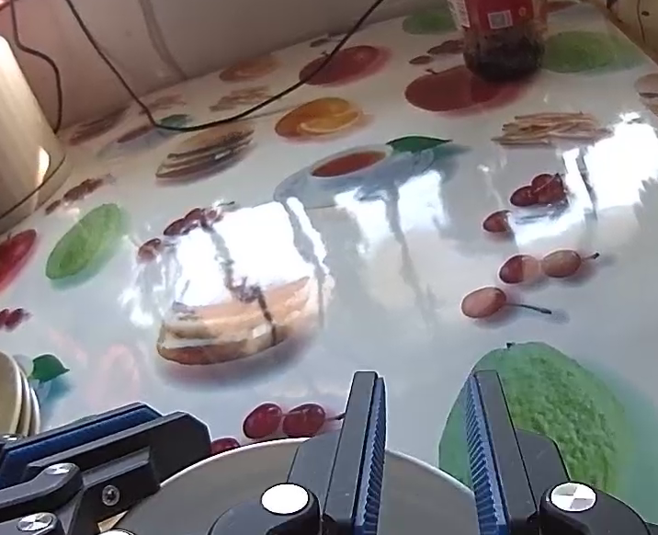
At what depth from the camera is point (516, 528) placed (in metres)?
0.071

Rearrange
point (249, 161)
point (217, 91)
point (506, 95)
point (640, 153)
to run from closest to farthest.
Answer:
point (640, 153) < point (506, 95) < point (249, 161) < point (217, 91)

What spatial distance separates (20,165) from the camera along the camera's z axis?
517mm

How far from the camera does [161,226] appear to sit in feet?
1.348

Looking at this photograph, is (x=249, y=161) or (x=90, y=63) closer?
(x=249, y=161)

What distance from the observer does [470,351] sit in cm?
23.8

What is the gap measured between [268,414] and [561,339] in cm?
13.4

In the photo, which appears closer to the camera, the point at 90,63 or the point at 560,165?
the point at 560,165

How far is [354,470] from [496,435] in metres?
0.026

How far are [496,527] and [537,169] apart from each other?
276mm

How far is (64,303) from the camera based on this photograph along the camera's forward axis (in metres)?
0.382

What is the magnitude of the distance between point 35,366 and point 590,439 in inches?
13.07

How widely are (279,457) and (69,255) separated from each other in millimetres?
357

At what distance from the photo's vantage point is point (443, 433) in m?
0.213

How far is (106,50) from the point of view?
25.68 inches

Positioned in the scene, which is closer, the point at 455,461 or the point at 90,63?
the point at 455,461

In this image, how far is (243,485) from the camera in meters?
0.142

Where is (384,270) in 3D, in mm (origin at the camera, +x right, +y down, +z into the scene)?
(29, 2, 294)

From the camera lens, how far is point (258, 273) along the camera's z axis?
328 millimetres

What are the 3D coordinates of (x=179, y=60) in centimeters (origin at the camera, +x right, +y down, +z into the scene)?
(-19.3, -25.4, 65.9)

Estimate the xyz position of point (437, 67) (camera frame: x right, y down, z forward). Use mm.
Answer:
(91, -174, 463)

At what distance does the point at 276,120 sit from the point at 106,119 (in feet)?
1.046

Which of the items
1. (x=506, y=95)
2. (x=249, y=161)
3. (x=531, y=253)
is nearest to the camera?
(x=531, y=253)
